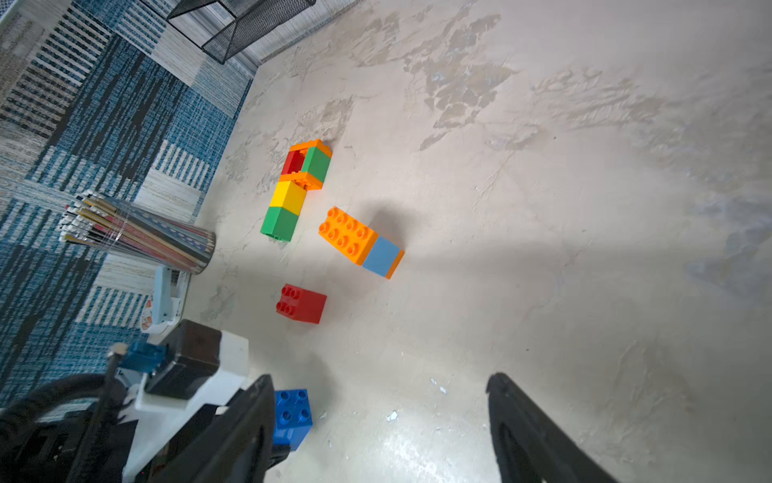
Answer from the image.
The blue brick seen at <293, 408> — how much sideways and how much up or down to line up in mm? No need to be exact. Don't use digits.
Answer: seventy-nine millimetres to the left, one hundred forty-two millimetres down
Along the approach direction, how far must the gripper still advance to reach the blue brick seen at <293, 408> in mm? No need to be exact. Don't use digits.
Answer: eighty-eight millimetres
